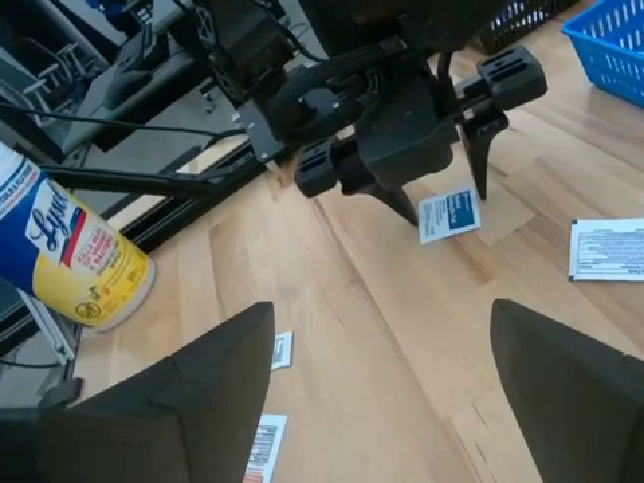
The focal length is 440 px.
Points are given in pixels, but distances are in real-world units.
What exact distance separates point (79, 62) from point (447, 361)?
227.07 inches

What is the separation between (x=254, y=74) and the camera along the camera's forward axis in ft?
1.607

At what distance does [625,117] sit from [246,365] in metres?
0.366

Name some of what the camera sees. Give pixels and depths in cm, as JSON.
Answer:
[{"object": "packet", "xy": [448, 213], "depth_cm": 35.3}]

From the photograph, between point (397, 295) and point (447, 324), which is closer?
point (447, 324)

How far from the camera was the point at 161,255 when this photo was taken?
0.562 m

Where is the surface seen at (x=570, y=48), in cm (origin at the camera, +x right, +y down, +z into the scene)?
(24.3, -18.8, 40.9)

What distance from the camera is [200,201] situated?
1.858 feet

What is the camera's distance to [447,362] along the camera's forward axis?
27.3 centimetres

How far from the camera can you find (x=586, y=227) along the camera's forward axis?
28.0 cm

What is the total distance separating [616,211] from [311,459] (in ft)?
0.848

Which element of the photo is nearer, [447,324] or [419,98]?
[419,98]

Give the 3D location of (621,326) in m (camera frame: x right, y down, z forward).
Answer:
(0.168, 0.048, 0.232)

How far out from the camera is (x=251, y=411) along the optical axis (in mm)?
86

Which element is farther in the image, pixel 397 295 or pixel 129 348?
pixel 129 348

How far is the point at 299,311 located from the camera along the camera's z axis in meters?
0.371

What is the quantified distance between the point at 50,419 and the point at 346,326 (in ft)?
0.999

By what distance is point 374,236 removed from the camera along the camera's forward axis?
38.2 centimetres
